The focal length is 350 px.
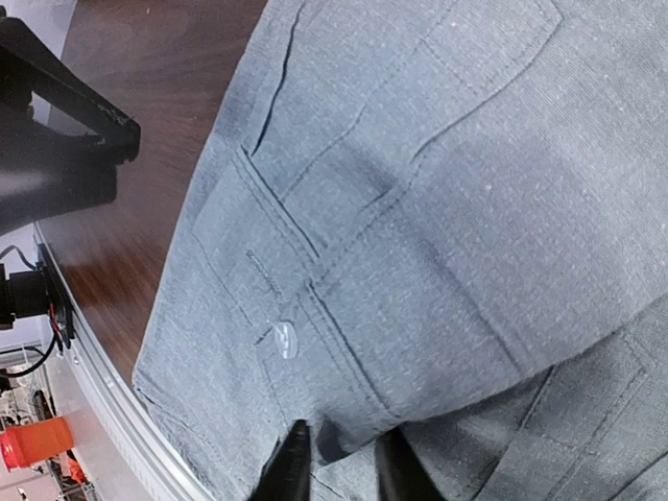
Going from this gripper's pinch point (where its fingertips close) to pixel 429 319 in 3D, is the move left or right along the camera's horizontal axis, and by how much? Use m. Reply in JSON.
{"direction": "right", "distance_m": 0.020}

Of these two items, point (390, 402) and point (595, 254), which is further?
point (390, 402)

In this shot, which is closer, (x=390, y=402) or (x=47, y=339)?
(x=390, y=402)

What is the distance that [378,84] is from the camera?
8.9 cm

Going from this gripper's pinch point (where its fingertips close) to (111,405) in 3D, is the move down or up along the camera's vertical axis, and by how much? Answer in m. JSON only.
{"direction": "down", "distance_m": 0.101}

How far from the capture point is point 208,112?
0.491 feet

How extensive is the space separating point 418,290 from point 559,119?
0.172 feet

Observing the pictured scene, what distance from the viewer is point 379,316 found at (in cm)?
8.9

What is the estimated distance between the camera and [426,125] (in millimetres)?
81

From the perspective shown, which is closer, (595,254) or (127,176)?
(595,254)

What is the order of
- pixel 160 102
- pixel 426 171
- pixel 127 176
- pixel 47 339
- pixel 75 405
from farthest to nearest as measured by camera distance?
1. pixel 47 339
2. pixel 75 405
3. pixel 127 176
4. pixel 160 102
5. pixel 426 171

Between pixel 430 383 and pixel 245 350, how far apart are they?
83 millimetres

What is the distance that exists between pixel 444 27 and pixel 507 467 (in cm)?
11.9

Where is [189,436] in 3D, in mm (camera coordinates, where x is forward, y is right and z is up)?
(179, -90, -113)

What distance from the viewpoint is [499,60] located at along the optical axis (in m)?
0.070

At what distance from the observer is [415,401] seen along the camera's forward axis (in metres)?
0.082

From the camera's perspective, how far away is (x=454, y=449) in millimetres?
86

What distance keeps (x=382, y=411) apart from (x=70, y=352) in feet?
1.502

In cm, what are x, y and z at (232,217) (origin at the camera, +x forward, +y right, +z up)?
(12.8, -4.0, 1.1)

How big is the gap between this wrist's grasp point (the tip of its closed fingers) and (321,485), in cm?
4.3

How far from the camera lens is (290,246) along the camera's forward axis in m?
0.111

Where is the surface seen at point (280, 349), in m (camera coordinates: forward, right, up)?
(0.115, -0.020, -0.034)

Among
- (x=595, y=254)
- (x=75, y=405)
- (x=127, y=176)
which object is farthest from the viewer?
(x=75, y=405)

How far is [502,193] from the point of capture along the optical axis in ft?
0.236

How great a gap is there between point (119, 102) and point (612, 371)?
0.306 m

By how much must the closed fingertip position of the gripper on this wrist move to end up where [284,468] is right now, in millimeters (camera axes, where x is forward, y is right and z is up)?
(-25, -14, 6)

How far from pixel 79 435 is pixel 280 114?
2.174ft
